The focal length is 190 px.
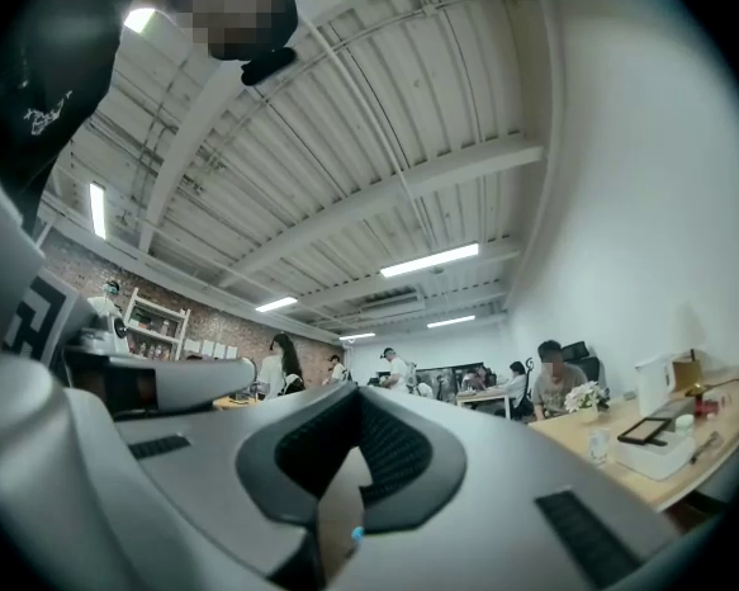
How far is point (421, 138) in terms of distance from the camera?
150.3cm

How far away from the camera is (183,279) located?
2992 millimetres

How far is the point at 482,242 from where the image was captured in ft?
9.688

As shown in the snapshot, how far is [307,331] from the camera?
5.475 m

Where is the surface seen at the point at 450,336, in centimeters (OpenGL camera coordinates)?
(232.2, -118.5, -523.9)

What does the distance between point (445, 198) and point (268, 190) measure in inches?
85.65

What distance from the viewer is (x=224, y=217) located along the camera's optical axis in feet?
7.225

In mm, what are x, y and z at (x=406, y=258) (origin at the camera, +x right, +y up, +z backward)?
(650, 656, -3307)

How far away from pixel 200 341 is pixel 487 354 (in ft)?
22.674

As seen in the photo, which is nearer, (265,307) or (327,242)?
(327,242)

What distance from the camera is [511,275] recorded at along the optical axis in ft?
11.342

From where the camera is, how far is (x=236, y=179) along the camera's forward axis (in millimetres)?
1713

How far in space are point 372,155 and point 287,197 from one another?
113.0 centimetres

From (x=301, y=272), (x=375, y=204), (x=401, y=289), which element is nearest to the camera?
(x=375, y=204)

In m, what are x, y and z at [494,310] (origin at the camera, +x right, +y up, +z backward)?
(3.457, -0.419, -4.790)

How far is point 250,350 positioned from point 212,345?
3.182 ft

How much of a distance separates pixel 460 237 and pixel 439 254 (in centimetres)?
100.2

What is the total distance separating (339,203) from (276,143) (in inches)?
37.29

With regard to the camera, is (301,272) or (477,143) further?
(301,272)

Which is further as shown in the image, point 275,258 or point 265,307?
point 265,307

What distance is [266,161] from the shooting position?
159.7cm

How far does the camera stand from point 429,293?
15.666ft

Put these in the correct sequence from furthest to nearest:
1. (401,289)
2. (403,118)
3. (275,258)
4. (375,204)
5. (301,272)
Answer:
(401,289) > (301,272) > (275,258) > (375,204) > (403,118)
